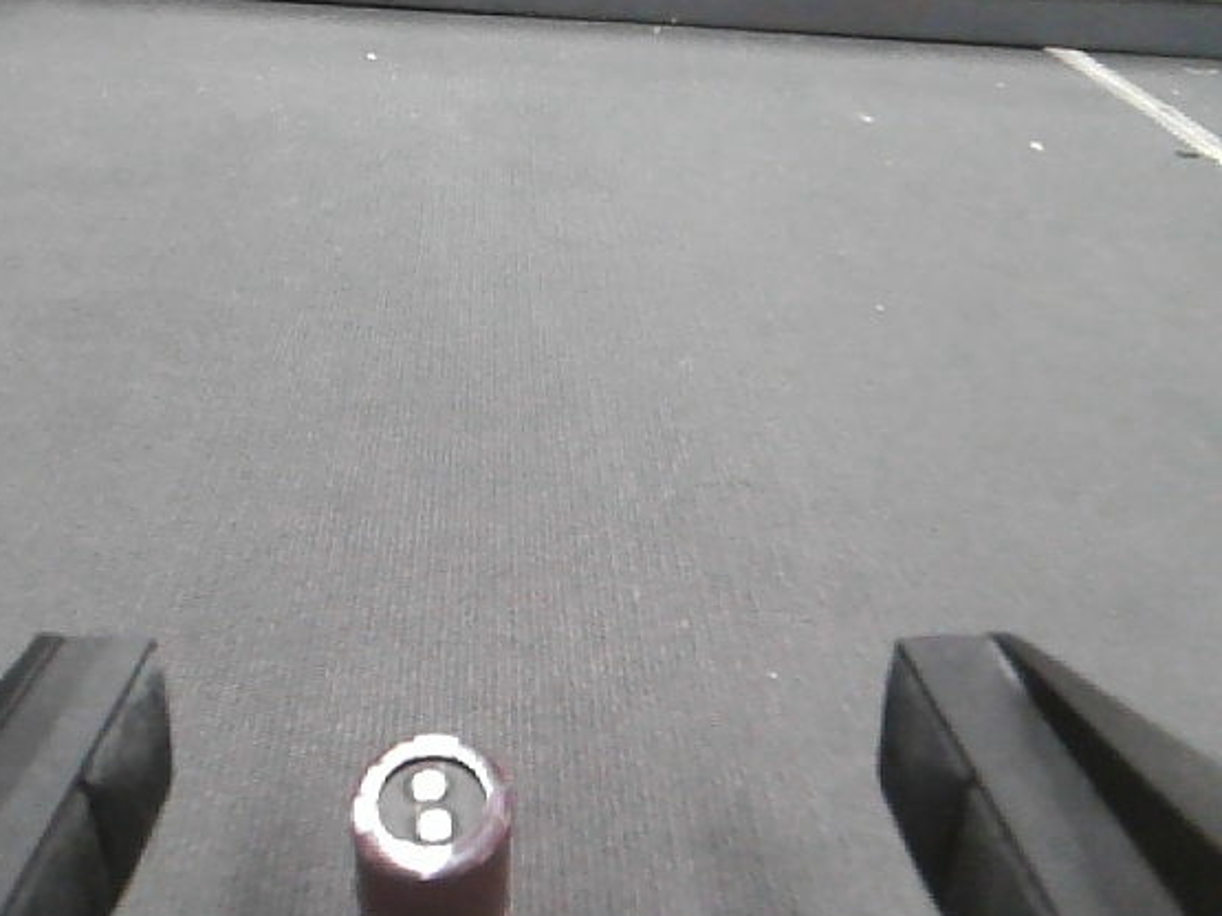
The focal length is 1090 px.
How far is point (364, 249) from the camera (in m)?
0.476
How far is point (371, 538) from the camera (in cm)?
32.1
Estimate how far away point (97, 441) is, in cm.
35.1
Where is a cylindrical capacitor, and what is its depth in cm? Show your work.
Position in the image: (432, 807)
Edges: (357, 856), (507, 856)
Span in pixels = 507 − 357 = 150 px
Real span ≈ 2.0 cm
Depth = focal length × real span ÷ span in pixels = 1090 × 2.0 ÷ 150 = 14.5 cm
